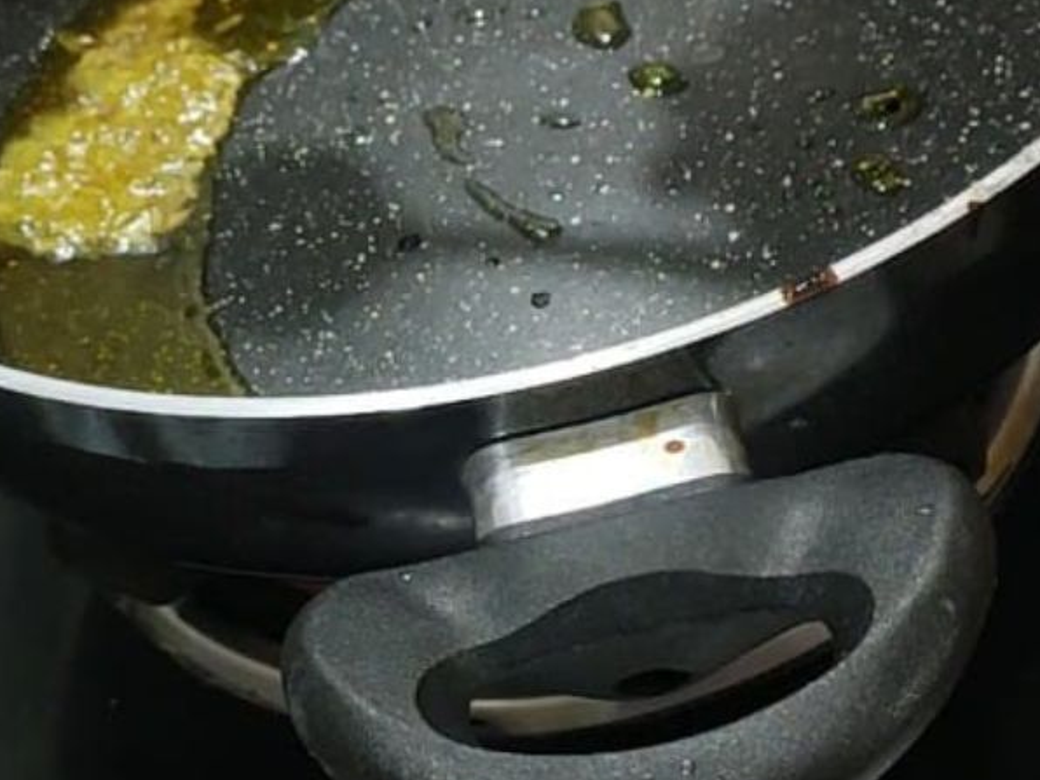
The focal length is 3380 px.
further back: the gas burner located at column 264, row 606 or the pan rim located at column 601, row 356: The gas burner.
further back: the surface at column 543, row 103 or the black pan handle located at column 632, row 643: The surface at column 543, row 103.
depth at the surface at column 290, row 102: 0.61m.
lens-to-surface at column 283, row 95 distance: 0.61m.
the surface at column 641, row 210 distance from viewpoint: 0.57m.
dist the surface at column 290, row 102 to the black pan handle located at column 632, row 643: 0.19m.
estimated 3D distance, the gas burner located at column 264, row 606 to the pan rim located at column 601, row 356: 0.11m.
